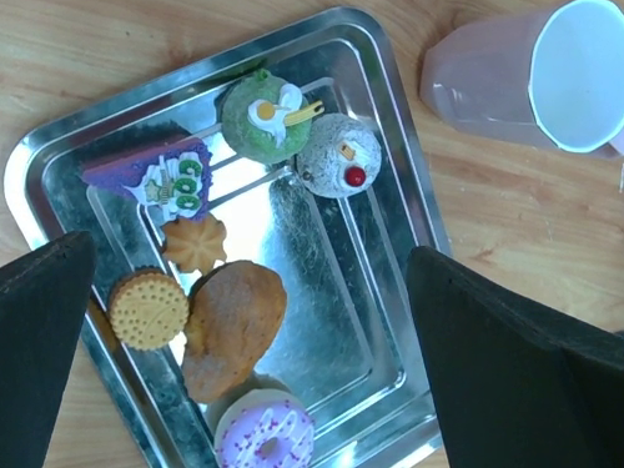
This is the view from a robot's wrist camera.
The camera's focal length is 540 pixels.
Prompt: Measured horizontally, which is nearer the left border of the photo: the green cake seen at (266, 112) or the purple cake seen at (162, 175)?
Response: the purple cake

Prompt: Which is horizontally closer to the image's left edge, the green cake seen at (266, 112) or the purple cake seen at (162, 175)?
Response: the purple cake

